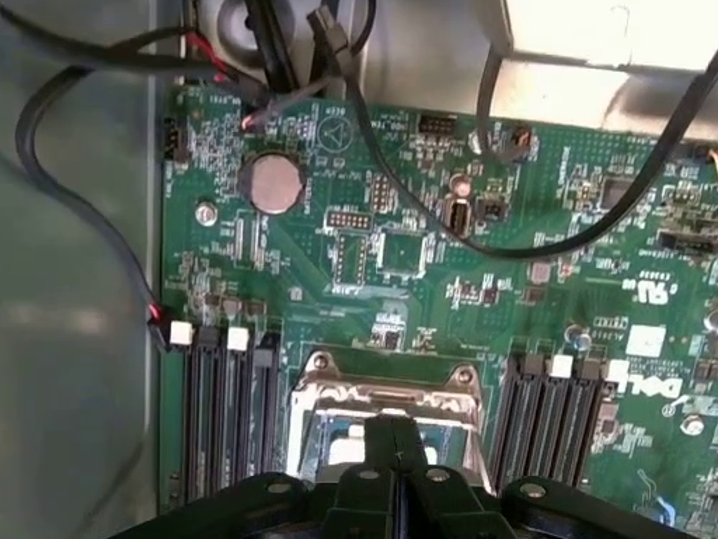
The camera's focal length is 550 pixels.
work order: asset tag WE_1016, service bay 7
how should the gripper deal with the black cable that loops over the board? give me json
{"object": "black cable", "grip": "gentle pinch", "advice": "lift it slowly away from the board without tugging on its ends or snagging components"}
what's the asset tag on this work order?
the asset tag is WE_1016.
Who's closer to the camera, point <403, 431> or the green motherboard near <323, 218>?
point <403, 431>
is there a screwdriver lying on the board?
no, there's no screwdriver on the board.
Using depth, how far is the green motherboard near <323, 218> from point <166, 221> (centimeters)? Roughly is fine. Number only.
6
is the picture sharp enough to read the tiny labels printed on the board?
mostly not, the image is a bit soft and low-res so most of the tiny print is hard to read.
